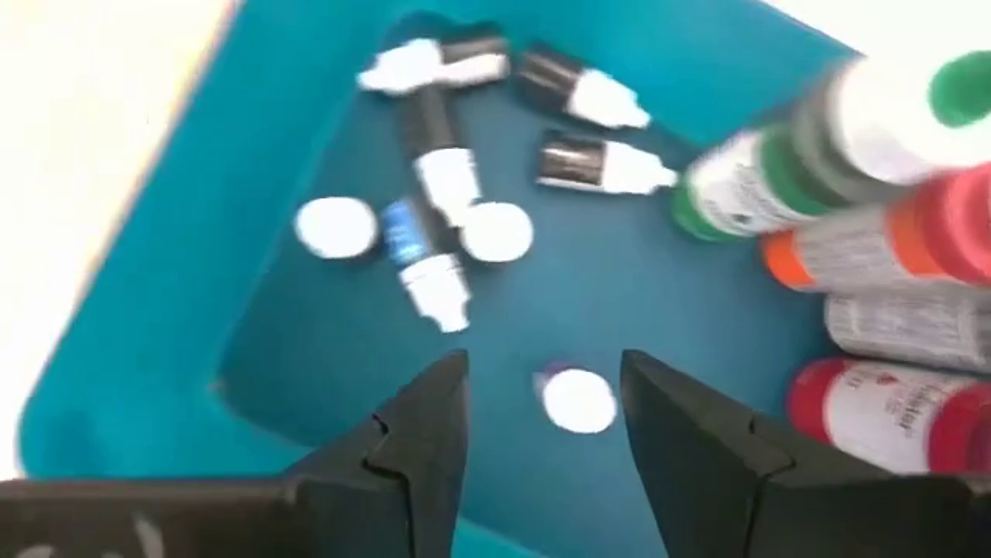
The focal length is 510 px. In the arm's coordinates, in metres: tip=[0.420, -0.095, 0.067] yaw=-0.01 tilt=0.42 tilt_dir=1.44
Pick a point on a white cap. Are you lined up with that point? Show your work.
White cap: at (335, 219)
Spot straight below the gripper: (513, 344)
Offset right in the picture ≈ -0.054 m
Offset up in the picture ≈ 0.037 m
Picture right, in the arm's axes = (cos(yaw), sin(yaw)) = (cos(-0.01), sin(-0.01)) = (1.000, -0.010)
Picture up, in the arm's axes = (-sin(yaw), cos(yaw)) = (0.010, 1.000)
Move = offset right × picture right + offset up × picture up = -0.054 × (1.000, -0.010) + 0.037 × (0.010, 1.000) = (-0.054, 0.038) m
Goal = tip + move = (0.420, -0.095) + (-0.054, 0.038) = (0.366, -0.057) m
Length of the move = √((-0.054)² + 0.038²) = 0.066 m
Lined up (within 0.02 m)? 0.066 ≥ 0.02, so no
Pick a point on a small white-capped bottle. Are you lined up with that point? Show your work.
Small white-capped bottle: at (586, 163)
Spot straight below the gripper: (513, 344)
Offset right in the picture ≈ 0.022 m
Offset up in the picture ≈ 0.061 m
Picture right, in the arm's axes = (cos(yaw), sin(yaw)) = (cos(-0.01), sin(-0.01)) = (1.000, -0.010)
Picture up, in the arm's axes = (-sin(yaw), cos(yaw)) = (0.010, 1.000)
Move = offset right × picture right + offset up × picture up = 0.022 × (1.000, -0.010) + 0.061 × (0.010, 1.000) = (0.023, 0.061) m
Goal = tip + move = (0.420, -0.095) + (0.023, 0.061) = (0.443, -0.034) m
Length of the move = √(0.023² + 0.061²) = 0.065 m
Lined up (within 0.02 m)? 0.065 ≥ 0.02, so no
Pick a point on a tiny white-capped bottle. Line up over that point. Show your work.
Tiny white-capped bottle: at (569, 87)
Spot straight below the gripper: (513, 344)
Offset right in the picture ≈ 0.016 m
Offset up in the picture ≈ 0.088 m
Picture right, in the arm's axes = (cos(yaw), sin(yaw)) = (cos(-0.01), sin(-0.01)) = (1.000, -0.010)
Picture up, in the arm's axes = (-sin(yaw), cos(yaw)) = (0.010, 1.000)
Move = offset right × picture right + offset up × picture up = 0.016 × (1.000, -0.010) + 0.088 × (0.010, 1.000) = (0.017, 0.088) m
Goal = tip + move = (0.420, -0.095) + (0.017, 0.088) = (0.437, -0.007) m
Length of the move = √(0.017² + 0.088²) = 0.090 m
Already lined up (within 0.02 m)? 0.090 ≥ 0.02, so no
